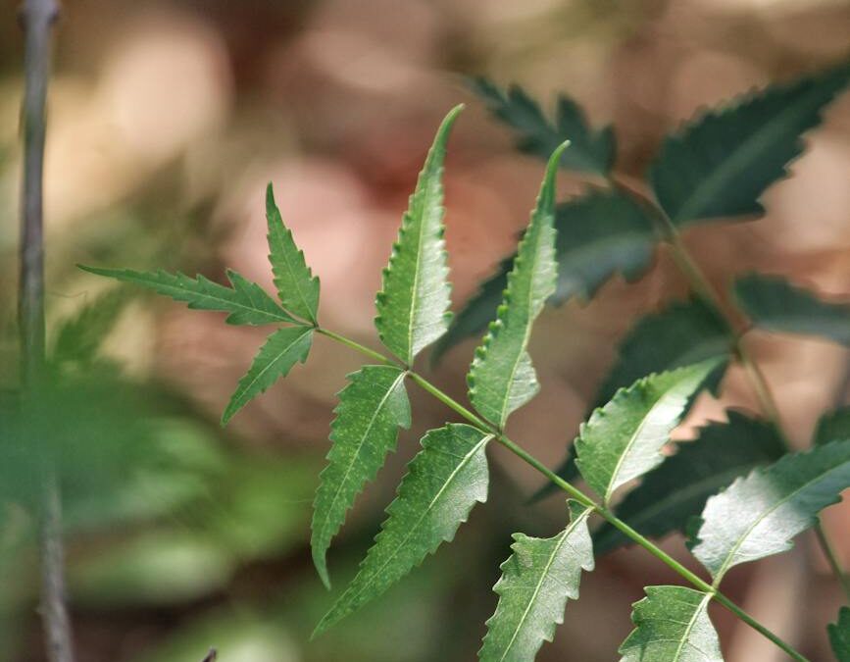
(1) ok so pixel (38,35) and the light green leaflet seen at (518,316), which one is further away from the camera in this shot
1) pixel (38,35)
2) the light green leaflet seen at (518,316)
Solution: 1
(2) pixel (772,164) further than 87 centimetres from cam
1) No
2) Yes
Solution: 1
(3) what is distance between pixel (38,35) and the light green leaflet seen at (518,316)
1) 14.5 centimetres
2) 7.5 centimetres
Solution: 1
